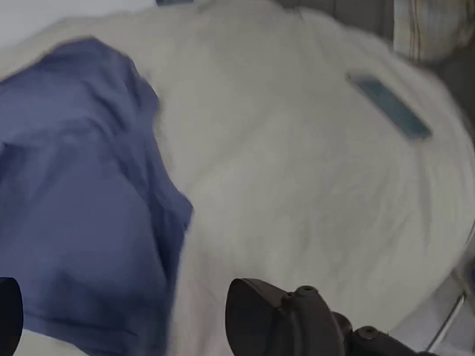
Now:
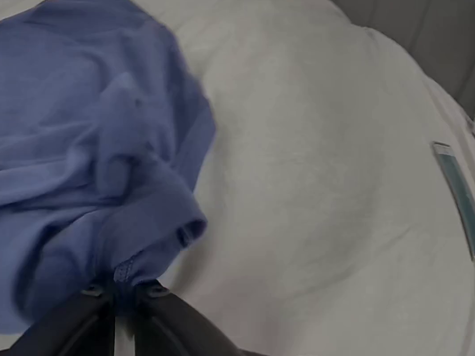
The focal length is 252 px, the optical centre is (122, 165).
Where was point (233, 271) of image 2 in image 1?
[171, 152]
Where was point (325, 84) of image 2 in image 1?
[240, 61]
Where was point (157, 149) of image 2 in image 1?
[124, 111]
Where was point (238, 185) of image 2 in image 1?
[172, 121]
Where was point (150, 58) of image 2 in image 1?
[118, 74]
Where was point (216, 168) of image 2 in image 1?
[159, 117]
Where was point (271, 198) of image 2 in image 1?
[191, 122]
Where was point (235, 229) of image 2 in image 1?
[171, 137]
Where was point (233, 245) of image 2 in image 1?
[170, 143]
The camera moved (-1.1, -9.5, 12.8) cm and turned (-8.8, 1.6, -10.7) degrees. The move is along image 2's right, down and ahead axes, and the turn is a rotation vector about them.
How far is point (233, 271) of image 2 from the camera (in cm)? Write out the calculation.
Match in image 1: (171, 152)
Lens distortion: too large to triangulate
Depth ≈ 11.3 cm
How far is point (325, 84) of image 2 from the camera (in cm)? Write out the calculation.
Match in image 1: (240, 61)
Lens distortion: too large to triangulate
Depth ≈ 21.1 cm
